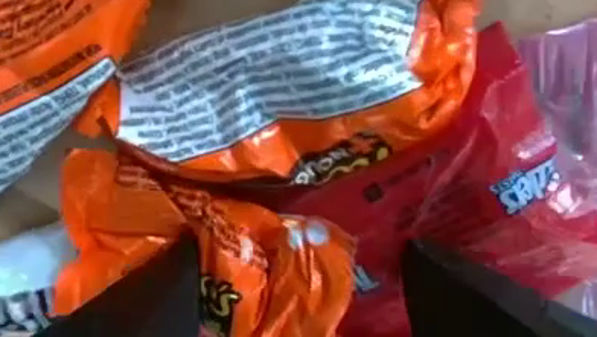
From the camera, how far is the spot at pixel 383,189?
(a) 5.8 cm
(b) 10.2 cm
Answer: (b) 10.2 cm
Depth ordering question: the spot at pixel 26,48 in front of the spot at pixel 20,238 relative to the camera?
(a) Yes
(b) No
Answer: (a) Yes
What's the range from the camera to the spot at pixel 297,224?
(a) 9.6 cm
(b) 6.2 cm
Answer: (a) 9.6 cm
